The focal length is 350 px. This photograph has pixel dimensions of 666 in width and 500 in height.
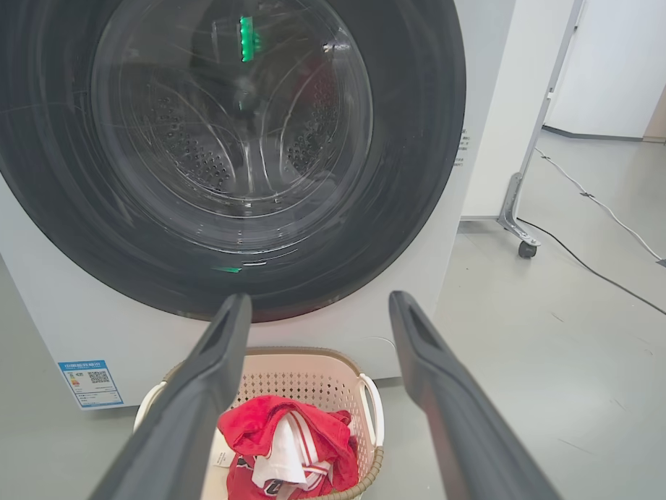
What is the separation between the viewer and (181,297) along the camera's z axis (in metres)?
0.436

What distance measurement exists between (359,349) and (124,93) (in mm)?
500

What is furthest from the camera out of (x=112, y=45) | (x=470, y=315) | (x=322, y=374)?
(x=470, y=315)

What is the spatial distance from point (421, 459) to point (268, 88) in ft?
1.944

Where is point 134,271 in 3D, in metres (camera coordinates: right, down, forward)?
(-0.241, 0.027, 0.416)

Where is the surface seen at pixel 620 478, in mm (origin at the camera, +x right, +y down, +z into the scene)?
(525, 416, 623)

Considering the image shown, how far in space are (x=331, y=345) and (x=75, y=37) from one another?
51.8 cm

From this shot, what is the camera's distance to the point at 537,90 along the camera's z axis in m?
1.055

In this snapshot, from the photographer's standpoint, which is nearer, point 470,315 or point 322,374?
point 322,374

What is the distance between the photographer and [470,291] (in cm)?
105.4

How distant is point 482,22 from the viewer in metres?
0.384

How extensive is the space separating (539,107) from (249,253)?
1.068m

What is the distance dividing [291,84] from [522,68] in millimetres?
906

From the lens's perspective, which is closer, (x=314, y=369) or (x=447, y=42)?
(x=447, y=42)

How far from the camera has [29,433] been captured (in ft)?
1.462

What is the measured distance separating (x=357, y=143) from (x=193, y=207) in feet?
0.709

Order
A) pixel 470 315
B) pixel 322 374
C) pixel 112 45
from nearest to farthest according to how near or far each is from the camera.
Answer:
pixel 112 45
pixel 322 374
pixel 470 315

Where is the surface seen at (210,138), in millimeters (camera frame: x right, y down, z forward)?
(-146, -133, 420)

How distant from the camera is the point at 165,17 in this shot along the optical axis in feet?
1.138

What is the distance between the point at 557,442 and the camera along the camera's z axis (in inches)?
26.08

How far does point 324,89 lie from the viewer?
0.401 metres

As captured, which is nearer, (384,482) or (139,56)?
(139,56)

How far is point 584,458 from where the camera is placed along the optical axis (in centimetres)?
64.5
